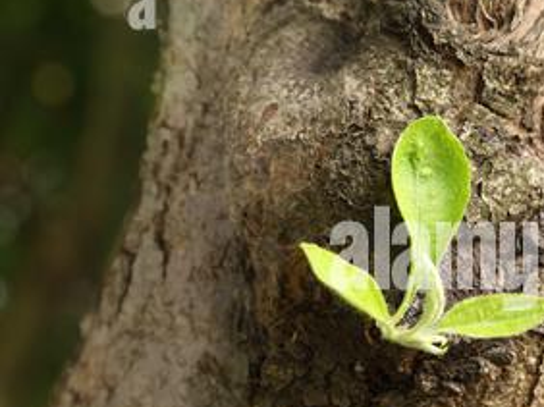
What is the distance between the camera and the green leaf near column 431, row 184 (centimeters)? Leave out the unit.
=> 44.9
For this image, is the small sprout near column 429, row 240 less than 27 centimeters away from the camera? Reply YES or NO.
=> NO
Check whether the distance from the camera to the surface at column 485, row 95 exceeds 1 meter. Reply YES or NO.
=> NO
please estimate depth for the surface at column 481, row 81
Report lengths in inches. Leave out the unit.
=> 18.7
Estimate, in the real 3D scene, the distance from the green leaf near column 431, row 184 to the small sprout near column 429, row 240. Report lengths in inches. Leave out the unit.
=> 0.6
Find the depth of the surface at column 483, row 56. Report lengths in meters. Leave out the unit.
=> 0.476
